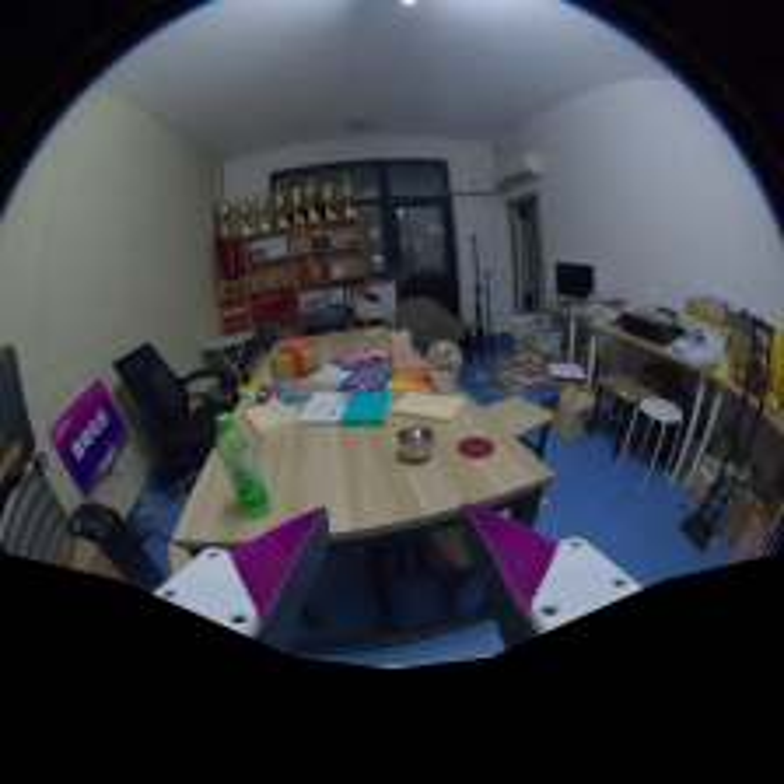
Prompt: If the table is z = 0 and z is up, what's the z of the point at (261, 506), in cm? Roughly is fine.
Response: Around 3 cm.

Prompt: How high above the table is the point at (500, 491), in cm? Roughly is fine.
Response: Around 0 cm.

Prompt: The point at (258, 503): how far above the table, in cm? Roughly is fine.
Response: Around 4 cm.

